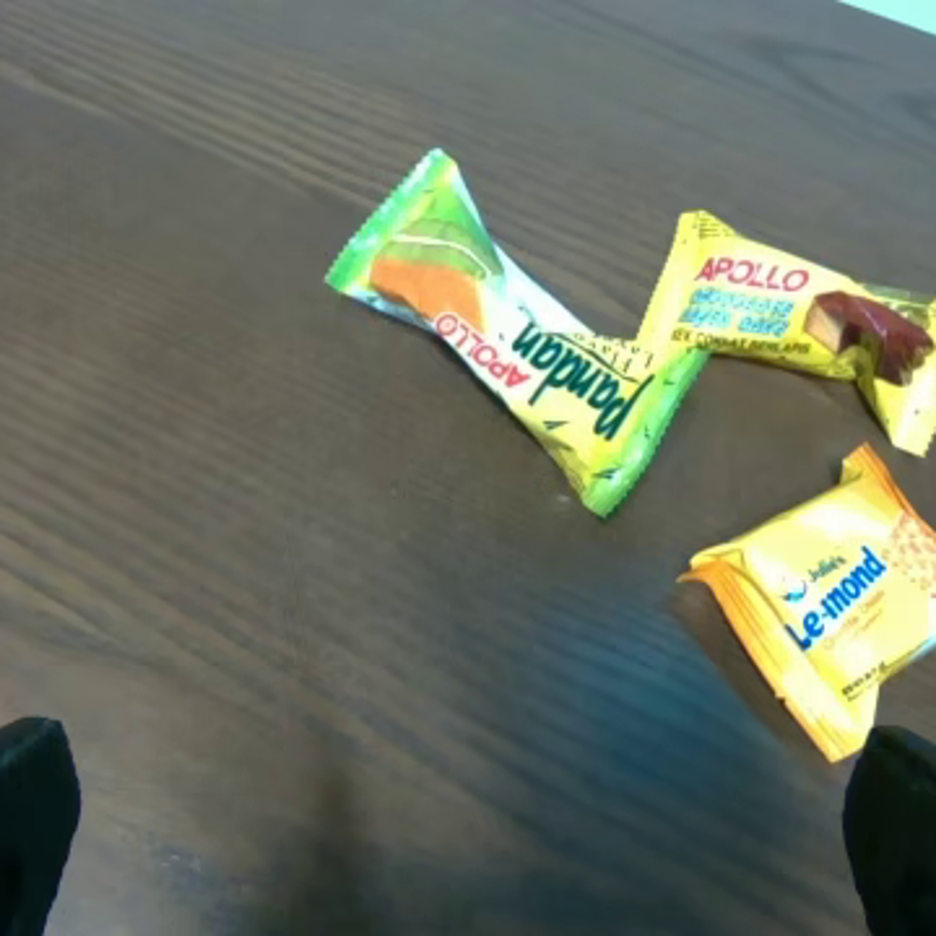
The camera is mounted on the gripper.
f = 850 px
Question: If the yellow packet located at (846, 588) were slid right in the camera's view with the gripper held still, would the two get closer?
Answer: No.

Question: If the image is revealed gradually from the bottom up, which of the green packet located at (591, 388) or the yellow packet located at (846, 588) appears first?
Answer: The yellow packet.

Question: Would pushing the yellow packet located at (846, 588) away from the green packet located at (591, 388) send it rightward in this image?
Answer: Yes.

